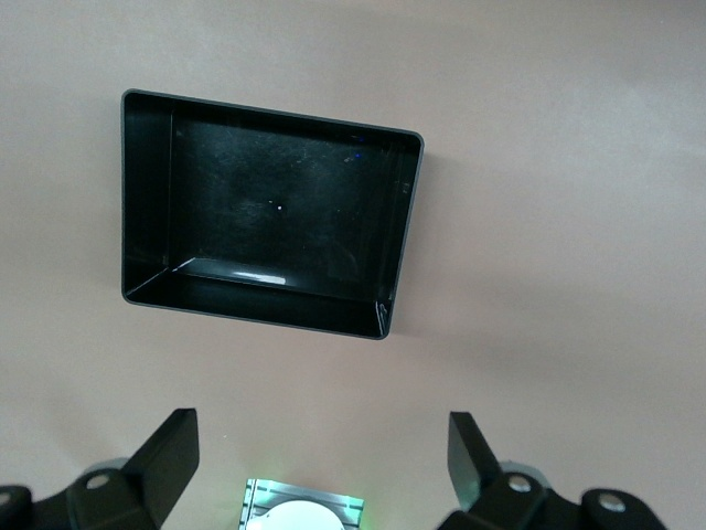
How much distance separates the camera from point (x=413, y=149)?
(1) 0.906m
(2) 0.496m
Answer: 2
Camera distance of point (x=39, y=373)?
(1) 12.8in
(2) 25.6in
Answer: 2
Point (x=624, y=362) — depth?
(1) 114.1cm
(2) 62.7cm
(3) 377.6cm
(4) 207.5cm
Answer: 2
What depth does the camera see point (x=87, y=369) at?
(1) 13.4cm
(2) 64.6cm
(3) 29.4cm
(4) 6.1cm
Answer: 2
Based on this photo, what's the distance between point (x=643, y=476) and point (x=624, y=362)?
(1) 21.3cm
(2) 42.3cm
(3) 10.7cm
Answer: 1
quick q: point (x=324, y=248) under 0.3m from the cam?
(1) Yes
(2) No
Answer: 2
